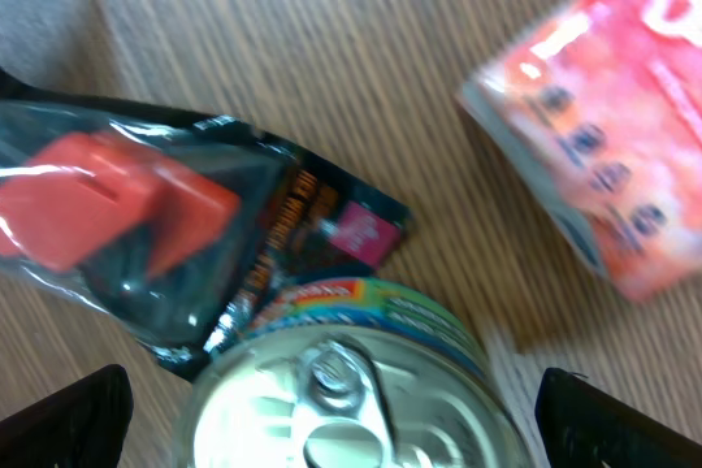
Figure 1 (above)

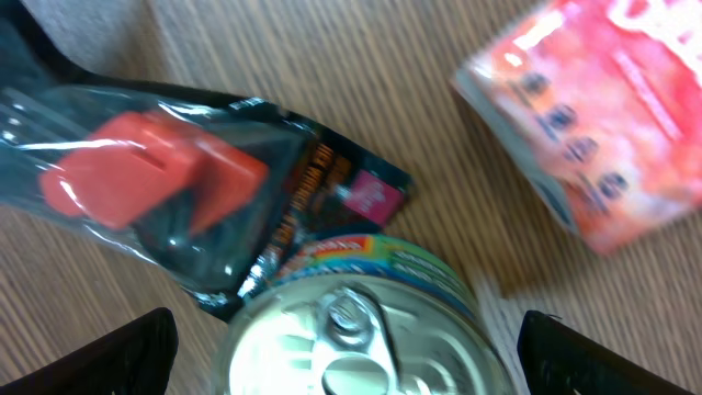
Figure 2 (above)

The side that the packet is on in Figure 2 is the left.
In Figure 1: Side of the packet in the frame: left.
